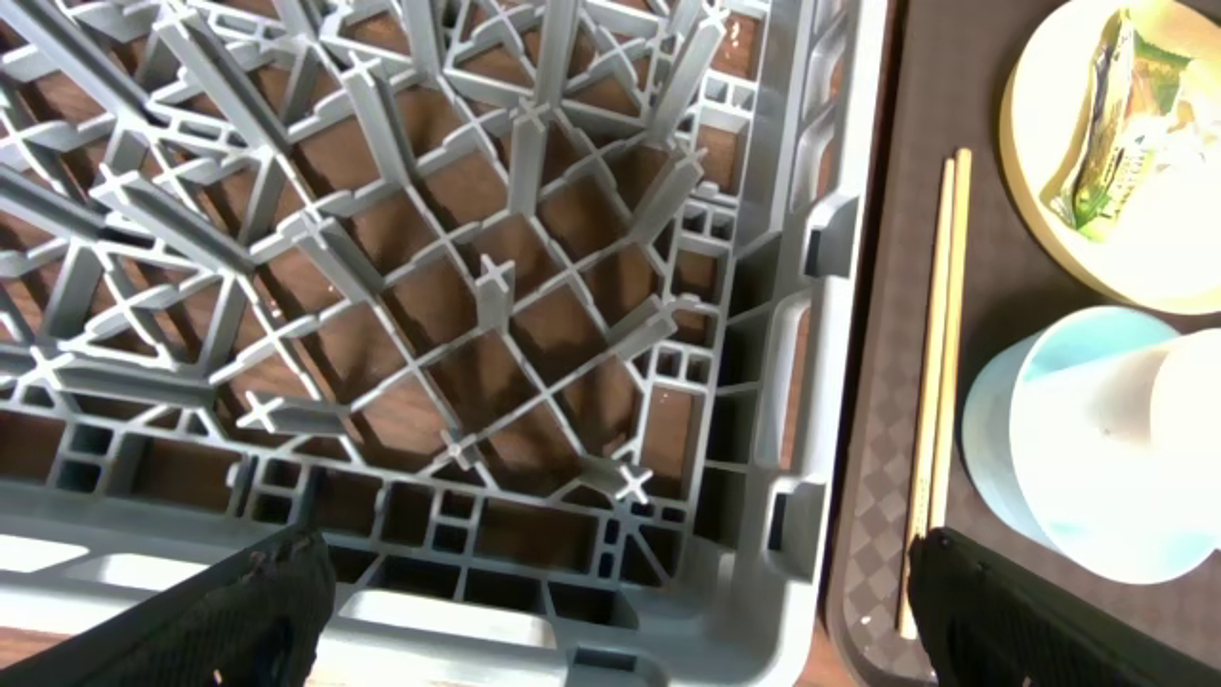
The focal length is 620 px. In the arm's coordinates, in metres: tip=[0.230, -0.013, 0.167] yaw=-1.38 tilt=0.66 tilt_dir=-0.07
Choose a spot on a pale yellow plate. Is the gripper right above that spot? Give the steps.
Pale yellow plate: at (1155, 266)
Going straight down, the gripper lands at: (531, 495)
Error right in the image ≈ 0.334 m
Error up in the image ≈ 0.121 m
Image right, in the arm's axes = (cos(yaw), sin(yaw)) = (cos(-1.38), sin(-1.38)) = (0.190, -0.982)
Image up, in the arm's axes = (-sin(yaw), cos(yaw)) = (0.982, 0.190)
Move = error right * image right + error up * image up = 0.334 * (0.190, -0.982) + 0.121 * (0.982, 0.190) = (0.182, -0.305) m
Target = tip + move = (0.230, -0.013) + (0.182, -0.305) = (0.412, -0.318) m
Distance to move = sqrt(0.182^2 + (-0.305)^2) = 0.355 m
Lined up (within 0.02 m)? 0.355 >= 0.02, so no
